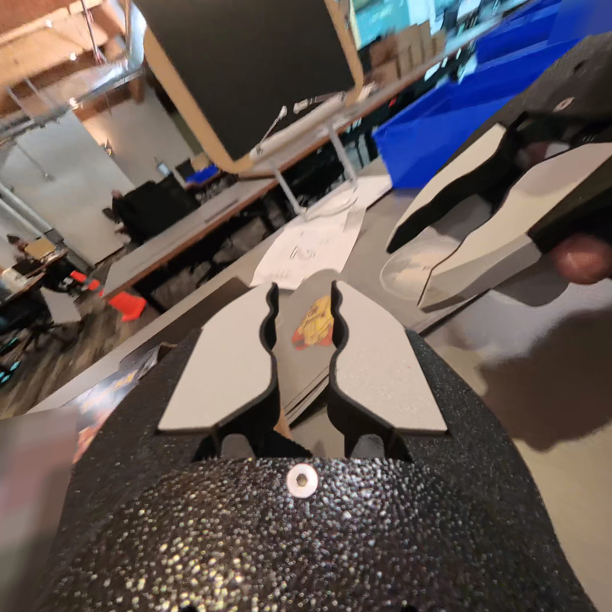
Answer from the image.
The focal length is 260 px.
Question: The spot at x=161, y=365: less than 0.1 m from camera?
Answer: Yes.

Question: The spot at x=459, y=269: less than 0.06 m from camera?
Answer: No.

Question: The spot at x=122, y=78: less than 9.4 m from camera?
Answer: Yes.

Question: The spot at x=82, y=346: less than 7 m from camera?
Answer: Yes.

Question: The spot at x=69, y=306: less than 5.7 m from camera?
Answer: Yes.

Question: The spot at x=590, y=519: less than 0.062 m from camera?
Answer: No.

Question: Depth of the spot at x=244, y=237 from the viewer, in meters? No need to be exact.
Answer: 3.4 m.

